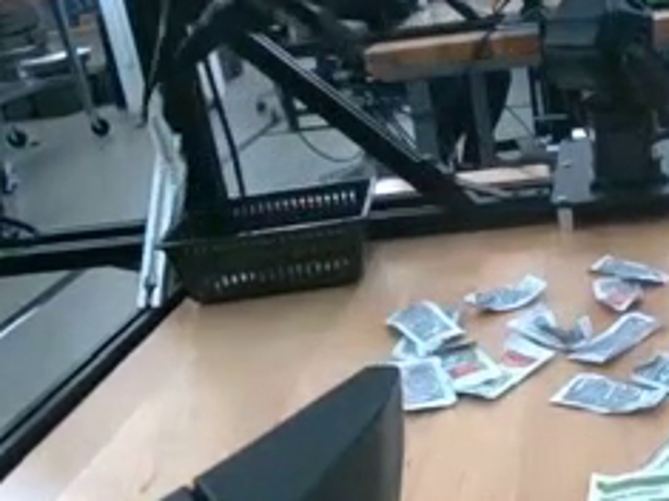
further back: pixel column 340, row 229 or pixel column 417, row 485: pixel column 340, row 229
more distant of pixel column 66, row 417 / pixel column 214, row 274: pixel column 214, row 274
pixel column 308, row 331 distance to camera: 24.9 inches
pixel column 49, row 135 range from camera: 176.3 inches
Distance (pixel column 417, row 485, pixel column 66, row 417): 9.7 inches
